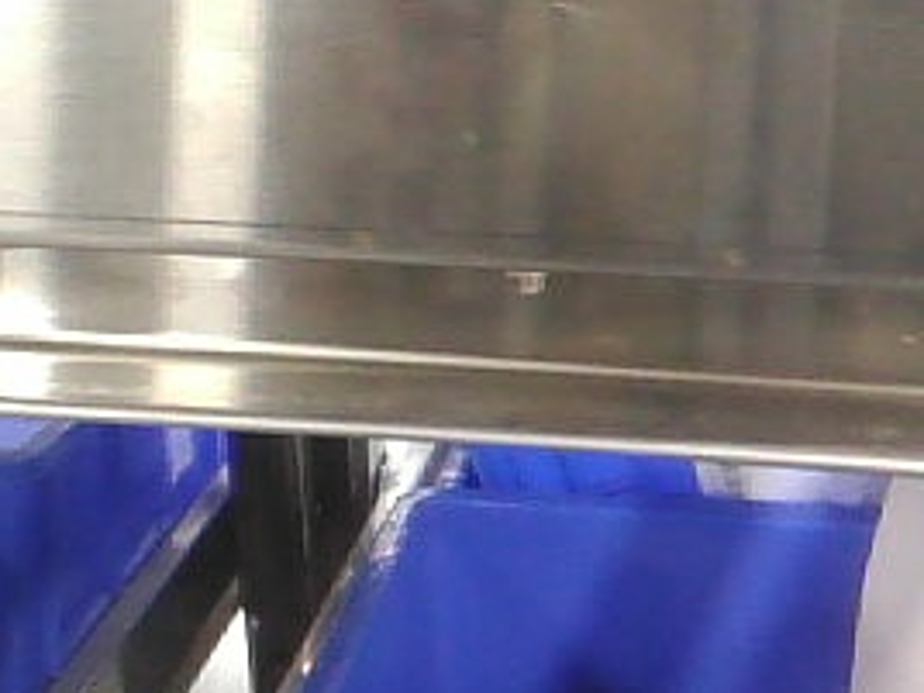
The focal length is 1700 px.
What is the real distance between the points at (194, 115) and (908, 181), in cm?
11.1
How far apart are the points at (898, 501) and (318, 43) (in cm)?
64.6
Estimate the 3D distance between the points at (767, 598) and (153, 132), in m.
0.665
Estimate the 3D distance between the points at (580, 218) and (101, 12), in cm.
8.1
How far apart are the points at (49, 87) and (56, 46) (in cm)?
0.7
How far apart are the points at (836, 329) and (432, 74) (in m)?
0.086
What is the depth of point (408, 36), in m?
0.260
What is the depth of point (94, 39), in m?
0.266
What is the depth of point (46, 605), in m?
0.994
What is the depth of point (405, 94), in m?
0.262
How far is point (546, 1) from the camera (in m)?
0.256
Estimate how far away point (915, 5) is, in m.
0.247
